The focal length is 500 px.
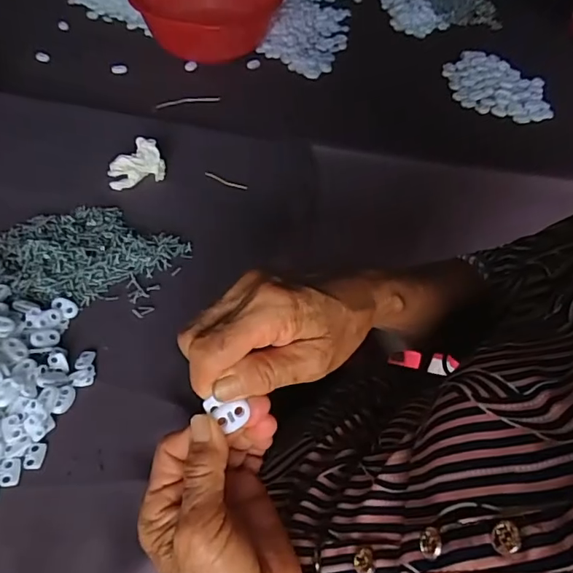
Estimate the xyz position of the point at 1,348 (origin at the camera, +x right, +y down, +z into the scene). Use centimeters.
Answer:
(-22.0, 4.8, 38.4)

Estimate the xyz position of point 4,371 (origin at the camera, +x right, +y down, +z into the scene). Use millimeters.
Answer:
(-210, 63, 369)

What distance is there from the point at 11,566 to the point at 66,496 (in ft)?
0.15

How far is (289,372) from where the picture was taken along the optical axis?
25.4 cm

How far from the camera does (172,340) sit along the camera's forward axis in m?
0.42

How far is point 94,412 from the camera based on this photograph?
37.5 cm

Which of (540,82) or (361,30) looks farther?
(361,30)

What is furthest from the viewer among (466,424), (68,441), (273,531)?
(68,441)

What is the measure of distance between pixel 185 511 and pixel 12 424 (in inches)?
7.58

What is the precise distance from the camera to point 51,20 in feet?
2.85

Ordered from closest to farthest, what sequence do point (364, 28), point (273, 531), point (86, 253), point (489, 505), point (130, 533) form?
point (489, 505) → point (273, 531) → point (130, 533) → point (86, 253) → point (364, 28)

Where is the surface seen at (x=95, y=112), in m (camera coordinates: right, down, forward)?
(-0.255, -0.233, 0.667)

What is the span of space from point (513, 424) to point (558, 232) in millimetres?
184

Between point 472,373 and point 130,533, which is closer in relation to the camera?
point 472,373

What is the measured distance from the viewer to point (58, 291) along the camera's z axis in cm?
44.1

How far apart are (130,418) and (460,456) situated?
24.4 cm

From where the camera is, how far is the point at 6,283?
1.436ft

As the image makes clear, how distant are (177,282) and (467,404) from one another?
0.30 meters

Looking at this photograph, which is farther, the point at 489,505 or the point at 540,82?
the point at 540,82

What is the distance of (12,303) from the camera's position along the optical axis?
0.42 metres

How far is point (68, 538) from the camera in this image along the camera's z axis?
314 mm

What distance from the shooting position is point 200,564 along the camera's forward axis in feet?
0.72

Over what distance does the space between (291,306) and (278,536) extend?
12.1 cm
